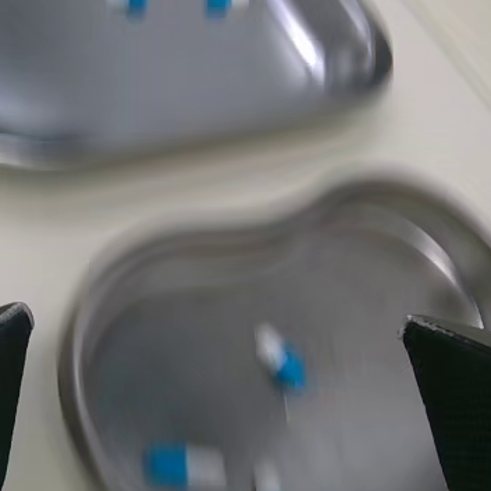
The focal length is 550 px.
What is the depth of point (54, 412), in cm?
15.2
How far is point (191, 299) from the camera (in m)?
0.18
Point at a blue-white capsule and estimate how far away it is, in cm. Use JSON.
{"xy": [192, 469], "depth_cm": 15.8}
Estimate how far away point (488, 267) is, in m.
0.21
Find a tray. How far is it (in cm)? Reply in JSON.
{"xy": [6, 49], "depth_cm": 20.6}
